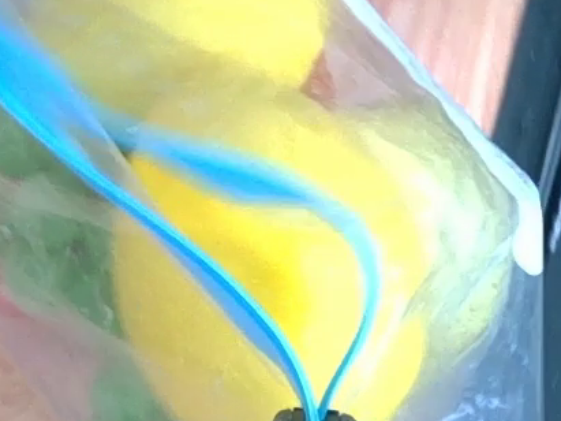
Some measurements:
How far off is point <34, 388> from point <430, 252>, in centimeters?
About 18.8 cm
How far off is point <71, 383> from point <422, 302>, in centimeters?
About 17.4 cm
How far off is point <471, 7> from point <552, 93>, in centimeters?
About 5.3 cm
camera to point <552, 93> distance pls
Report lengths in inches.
About 15.4 in
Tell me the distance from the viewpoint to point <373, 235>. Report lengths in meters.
About 0.202 m
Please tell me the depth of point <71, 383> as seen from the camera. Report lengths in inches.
About 13.0 in
